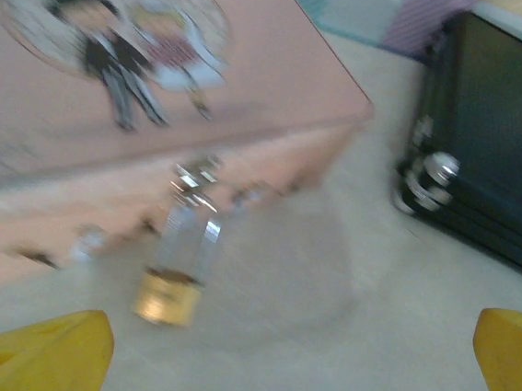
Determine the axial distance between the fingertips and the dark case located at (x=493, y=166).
In the gripper's forward direction, the gap from the tips to the dark case located at (x=493, y=166) measures 182 mm.

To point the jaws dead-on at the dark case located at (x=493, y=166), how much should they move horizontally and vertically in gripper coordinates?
Aligning the claw with the dark case located at (x=493, y=166) in the gripper's own frame takes 153 mm right and 28 mm down.

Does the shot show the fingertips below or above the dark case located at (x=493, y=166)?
The fingertips appear below the dark case located at (x=493, y=166) in the shot.

